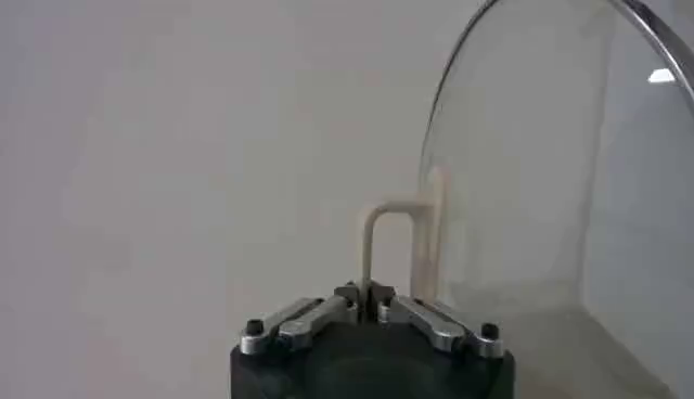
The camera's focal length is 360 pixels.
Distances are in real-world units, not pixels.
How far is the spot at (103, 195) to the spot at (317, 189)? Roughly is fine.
I'd say 374 mm.
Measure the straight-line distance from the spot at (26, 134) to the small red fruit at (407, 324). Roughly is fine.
I don't see the small red fruit anywhere in the frame.
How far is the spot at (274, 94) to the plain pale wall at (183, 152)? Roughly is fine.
181 mm or so.
